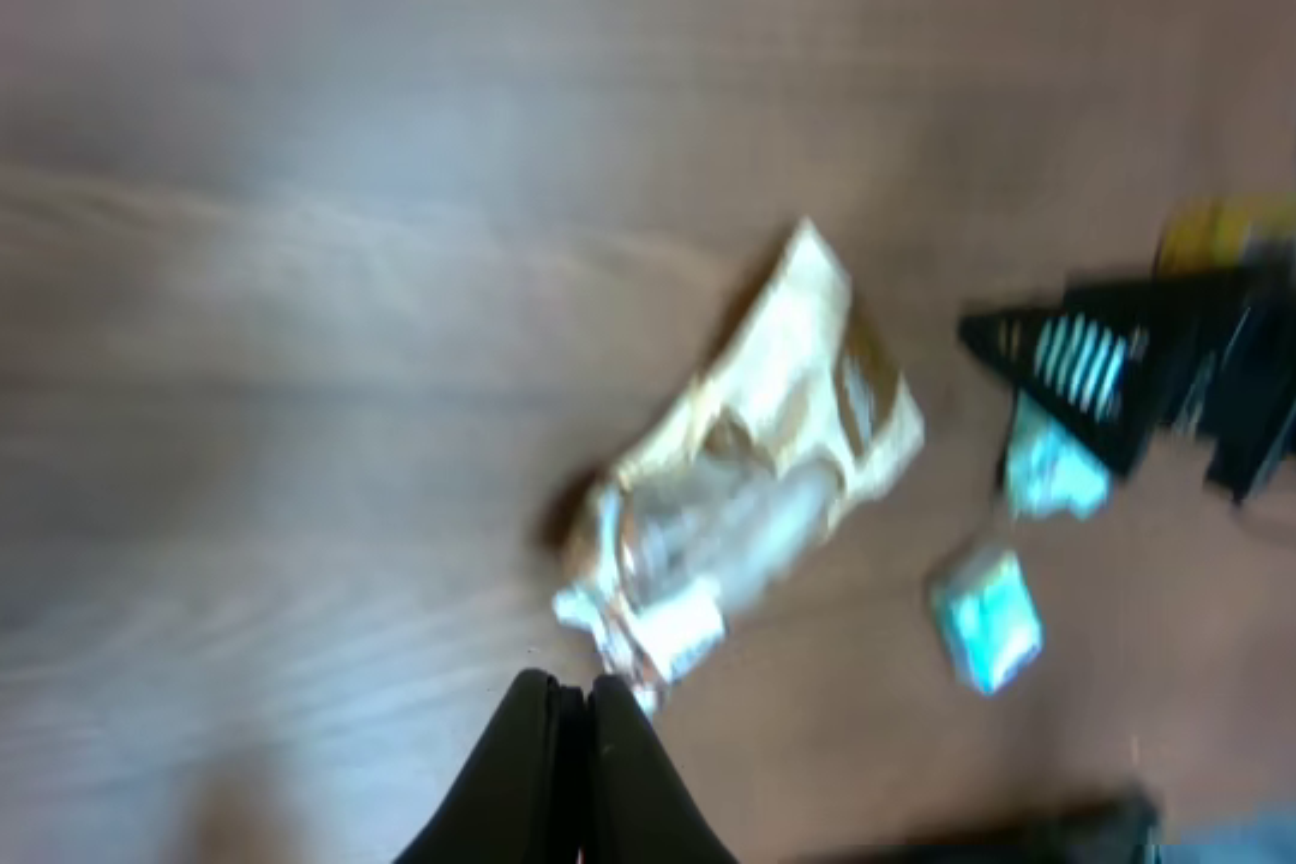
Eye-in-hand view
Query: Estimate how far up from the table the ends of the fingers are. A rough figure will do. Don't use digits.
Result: Two hundred fifty-two millimetres
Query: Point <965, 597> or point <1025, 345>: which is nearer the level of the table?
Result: Point <965, 597>
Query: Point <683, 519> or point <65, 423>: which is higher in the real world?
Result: Point <683, 519>
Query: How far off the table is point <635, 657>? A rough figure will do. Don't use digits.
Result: Twenty-four millimetres
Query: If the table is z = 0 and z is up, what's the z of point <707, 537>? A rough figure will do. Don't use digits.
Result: Thirty-six millimetres
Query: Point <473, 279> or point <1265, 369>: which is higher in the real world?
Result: Point <1265, 369>
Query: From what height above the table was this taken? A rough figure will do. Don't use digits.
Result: Three hundred thirty-two millimetres
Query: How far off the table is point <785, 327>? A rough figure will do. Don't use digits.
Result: Twenty-five millimetres
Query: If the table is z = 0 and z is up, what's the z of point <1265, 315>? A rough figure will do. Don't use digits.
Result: One hundred eighty-six millimetres
